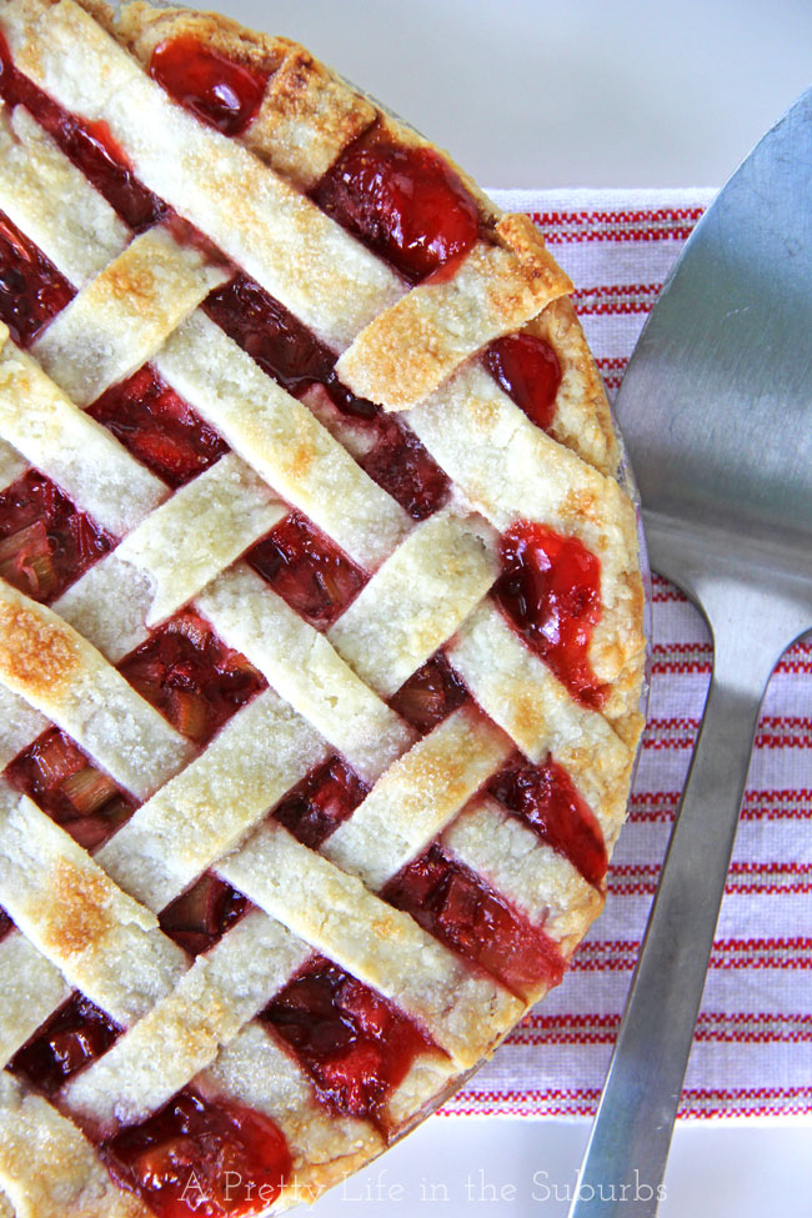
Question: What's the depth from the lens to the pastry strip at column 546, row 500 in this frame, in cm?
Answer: It's about 29 centimeters away.

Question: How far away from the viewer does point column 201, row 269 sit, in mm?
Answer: Looks like 287 millimeters.

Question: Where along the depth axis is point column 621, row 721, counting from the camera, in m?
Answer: The depth is 0.30 meters.

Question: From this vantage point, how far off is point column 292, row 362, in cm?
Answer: 29 centimeters or so.

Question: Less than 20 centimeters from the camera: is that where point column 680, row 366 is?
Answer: no

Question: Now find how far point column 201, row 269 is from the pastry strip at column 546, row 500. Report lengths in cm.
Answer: Best guess: 8 centimeters.

